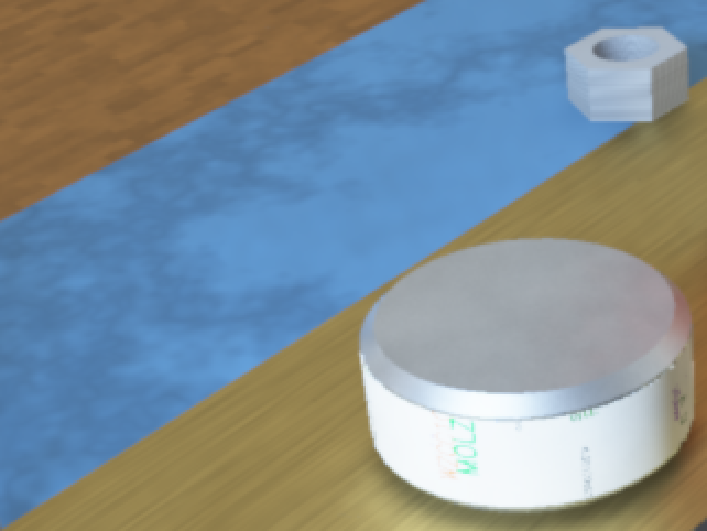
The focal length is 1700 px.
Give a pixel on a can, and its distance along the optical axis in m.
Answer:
[529, 375], 0.404 m

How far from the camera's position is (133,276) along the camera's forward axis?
54.9cm

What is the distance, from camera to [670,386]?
411 mm

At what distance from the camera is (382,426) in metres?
0.427

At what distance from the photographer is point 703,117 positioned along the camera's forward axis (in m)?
0.600

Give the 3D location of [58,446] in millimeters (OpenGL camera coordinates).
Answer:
(-81, -50, -468)

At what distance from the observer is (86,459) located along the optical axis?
1.511ft

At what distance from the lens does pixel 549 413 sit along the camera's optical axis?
396 millimetres

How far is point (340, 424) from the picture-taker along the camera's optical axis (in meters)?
0.459

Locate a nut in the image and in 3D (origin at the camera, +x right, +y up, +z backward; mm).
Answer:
(626, 73), at (96, 68, -596)

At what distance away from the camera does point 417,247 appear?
0.542m
